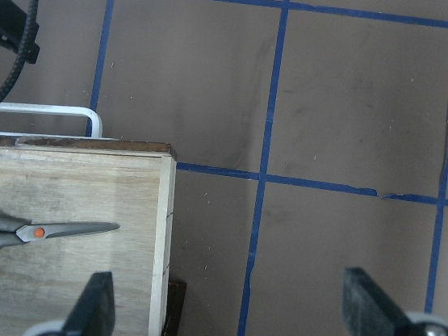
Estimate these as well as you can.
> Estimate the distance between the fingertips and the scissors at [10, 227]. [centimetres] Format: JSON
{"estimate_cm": 30.7}
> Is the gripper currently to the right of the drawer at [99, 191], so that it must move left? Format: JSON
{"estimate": true}
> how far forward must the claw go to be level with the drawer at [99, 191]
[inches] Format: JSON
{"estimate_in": 9.3}
